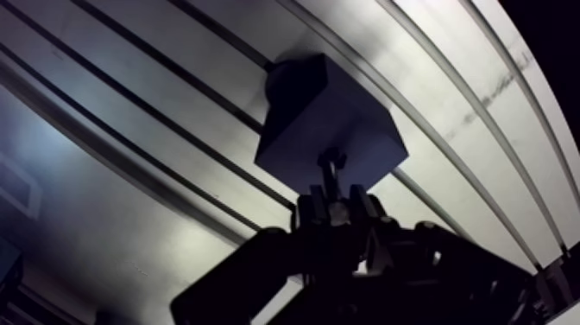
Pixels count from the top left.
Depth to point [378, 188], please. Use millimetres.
About 309mm.

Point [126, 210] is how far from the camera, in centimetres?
I'd estimate 34.7cm.

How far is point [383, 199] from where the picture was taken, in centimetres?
The camera is 31.7cm from point [383, 199].

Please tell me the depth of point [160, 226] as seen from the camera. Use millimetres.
Depth: 354mm.

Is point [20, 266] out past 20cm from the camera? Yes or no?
Yes.

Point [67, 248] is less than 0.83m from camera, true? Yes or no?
Yes.

